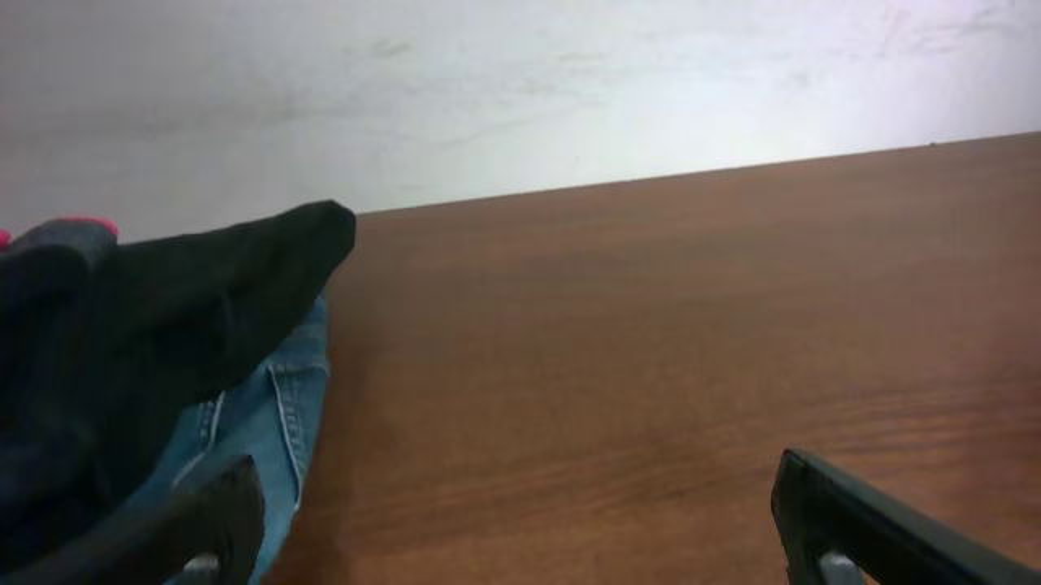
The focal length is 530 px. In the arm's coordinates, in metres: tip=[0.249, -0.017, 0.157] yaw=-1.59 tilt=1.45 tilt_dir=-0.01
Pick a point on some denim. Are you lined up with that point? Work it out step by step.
Denim: pixel (262, 416)
Where the gripper would land if it went straight down: below the image
Error right in the image ~ -0.158 m
Error up in the image ~ 0.153 m
Image right, in the arm's axes = (cos(yaw), sin(yaw)) = (cos(-1.59), sin(-1.59)) = (-0.019, -1.000)
Image up, in the arm's axes = (-sin(yaw), cos(yaw)) = (1.000, -0.019)
Move = error right * image right + error up * image up = -0.158 * (-0.019, -1.000) + 0.153 * (1.000, -0.019) = (0.156, 0.155) m
Target = tip + move = (0.249, -0.017) + (0.156, 0.155) = (0.405, 0.138) m
Distance to move = sqrt(0.156**2 + 0.155**2) = 0.220 m
Lined up (within 0.02 m)? 0.220 >= 0.02, so no
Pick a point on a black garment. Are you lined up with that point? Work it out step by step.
Black garment: pixel (160, 333)
Where the gripper would land if it went straight down: below the image
Error right in the image ~ -0.186 m
Error up in the image ~ 0.146 m
Image right, in the arm's axes = (cos(yaw), sin(yaw)) = (cos(-1.59), sin(-1.59)) = (-0.019, -1.000)
Image up, in the arm's axes = (-sin(yaw), cos(yaw)) = (1.000, -0.019)
Move = error right * image right + error up * image up = -0.186 * (-0.019, -1.000) + 0.146 * (1.000, -0.019) = (0.150, 0.183) m
Target = tip + move = (0.249, -0.017) + (0.150, 0.183) = (0.399, 0.166) m
Distance to move = sqrt(0.150**2 + 0.183**2) = 0.237 m
Lined up (within 0.02 m)? 0.237 >= 0.02, so no
